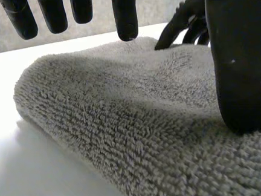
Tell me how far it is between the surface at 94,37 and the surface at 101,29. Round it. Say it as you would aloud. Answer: Six centimetres
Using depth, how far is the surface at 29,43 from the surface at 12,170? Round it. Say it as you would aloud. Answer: Forty-six centimetres
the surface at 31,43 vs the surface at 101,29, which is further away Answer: The surface at 101,29
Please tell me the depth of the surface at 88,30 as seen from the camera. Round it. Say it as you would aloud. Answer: Seventy-two centimetres
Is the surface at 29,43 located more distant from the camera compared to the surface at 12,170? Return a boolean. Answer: True
